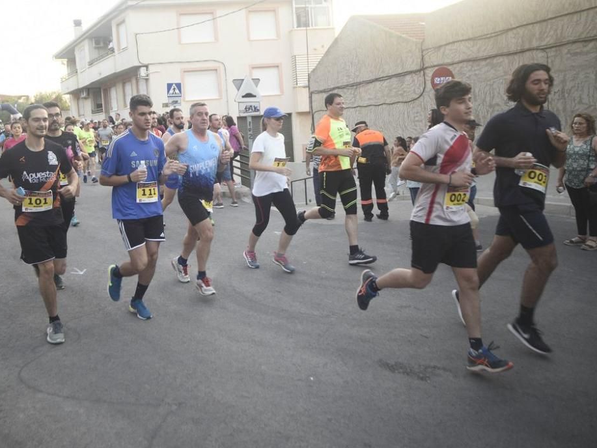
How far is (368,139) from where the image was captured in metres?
11.8

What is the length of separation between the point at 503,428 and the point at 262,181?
467 centimetres

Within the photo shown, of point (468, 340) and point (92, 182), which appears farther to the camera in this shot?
point (92, 182)

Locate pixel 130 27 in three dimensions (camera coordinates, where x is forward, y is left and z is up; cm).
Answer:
(3521, 935, 1093)

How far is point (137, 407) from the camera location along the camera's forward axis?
3.92m

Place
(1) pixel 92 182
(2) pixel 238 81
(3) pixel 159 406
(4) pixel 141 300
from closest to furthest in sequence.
(3) pixel 159 406, (4) pixel 141 300, (2) pixel 238 81, (1) pixel 92 182

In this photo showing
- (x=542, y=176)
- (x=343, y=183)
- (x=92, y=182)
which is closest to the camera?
(x=542, y=176)

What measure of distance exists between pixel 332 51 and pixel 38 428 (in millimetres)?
22065

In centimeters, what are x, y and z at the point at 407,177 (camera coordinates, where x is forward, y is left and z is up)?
(445, -76, 33)

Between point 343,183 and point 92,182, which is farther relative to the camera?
point 92,182

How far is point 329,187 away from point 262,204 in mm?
915

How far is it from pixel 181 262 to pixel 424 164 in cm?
362

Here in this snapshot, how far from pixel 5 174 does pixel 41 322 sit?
1.44m

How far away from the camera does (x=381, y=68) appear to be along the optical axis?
20.7 meters

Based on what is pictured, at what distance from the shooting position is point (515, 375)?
4.24 meters

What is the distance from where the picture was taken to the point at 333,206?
7.90 metres

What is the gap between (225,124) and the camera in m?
15.9

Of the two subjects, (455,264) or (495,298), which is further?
(495,298)

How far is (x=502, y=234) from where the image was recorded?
4872mm

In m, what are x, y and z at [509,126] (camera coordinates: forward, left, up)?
(4.66, -1.56, 0.72)

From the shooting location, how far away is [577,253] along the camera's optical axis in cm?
795

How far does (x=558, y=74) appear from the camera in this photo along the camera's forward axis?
45.2 ft

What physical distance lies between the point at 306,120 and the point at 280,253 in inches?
1154
